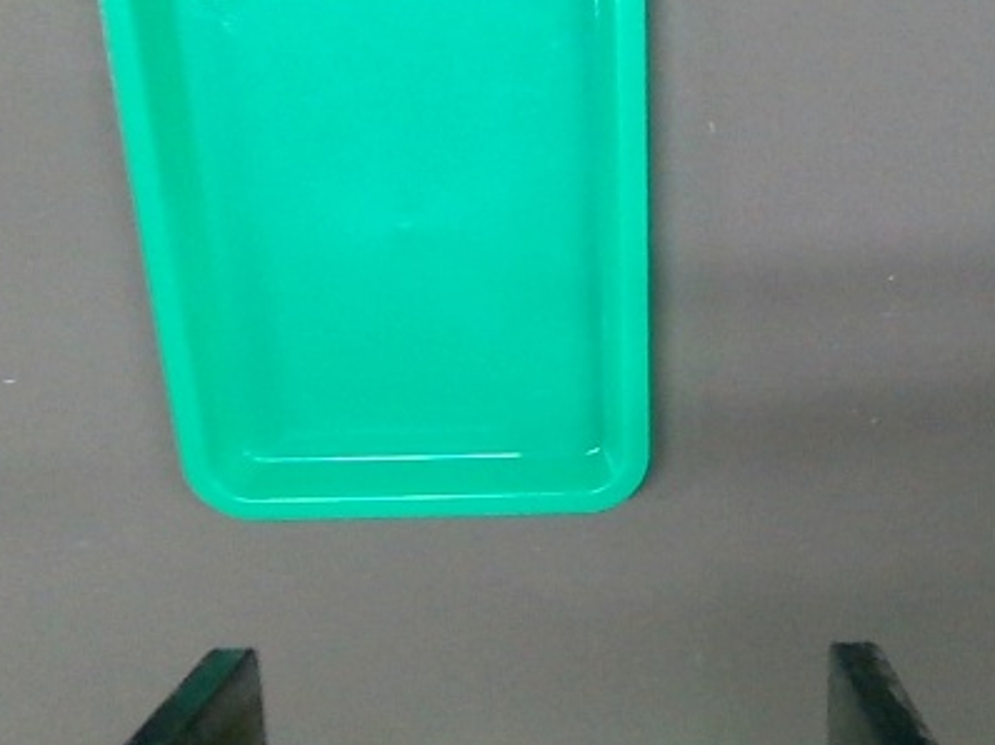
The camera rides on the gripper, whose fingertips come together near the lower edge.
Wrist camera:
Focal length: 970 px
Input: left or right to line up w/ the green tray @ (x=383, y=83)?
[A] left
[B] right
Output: A
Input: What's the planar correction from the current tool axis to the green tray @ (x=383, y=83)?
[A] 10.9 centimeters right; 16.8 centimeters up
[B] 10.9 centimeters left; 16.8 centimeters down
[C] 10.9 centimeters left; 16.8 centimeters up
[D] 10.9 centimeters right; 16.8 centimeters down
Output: C
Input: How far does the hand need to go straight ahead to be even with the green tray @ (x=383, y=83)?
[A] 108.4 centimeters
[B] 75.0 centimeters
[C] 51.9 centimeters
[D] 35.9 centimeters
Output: D
